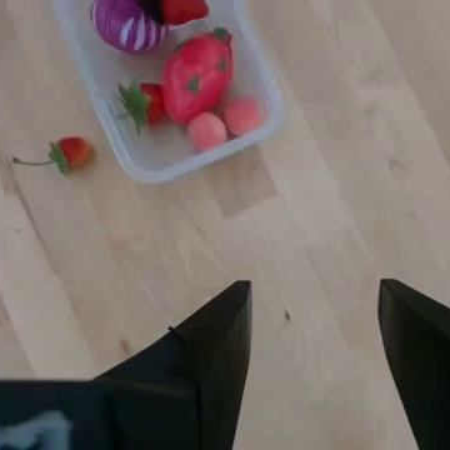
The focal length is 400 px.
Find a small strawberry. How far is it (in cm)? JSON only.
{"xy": [71, 149], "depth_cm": 31.0}
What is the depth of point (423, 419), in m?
0.080
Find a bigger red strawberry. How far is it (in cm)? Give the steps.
Position in the image: (196, 70)
Edges: (164, 94), (232, 55)
Apparent size = √((232 - 164)² + (94 - 55)²) = 78 px
True size ≈ 5.7 cm
Depth = focal length · true size / apparent size = 400 · 5.7 / 78 = 29.2 cm
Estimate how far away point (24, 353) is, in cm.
31.3
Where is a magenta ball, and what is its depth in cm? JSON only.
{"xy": [125, 25], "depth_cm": 28.8}
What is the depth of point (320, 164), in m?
0.333
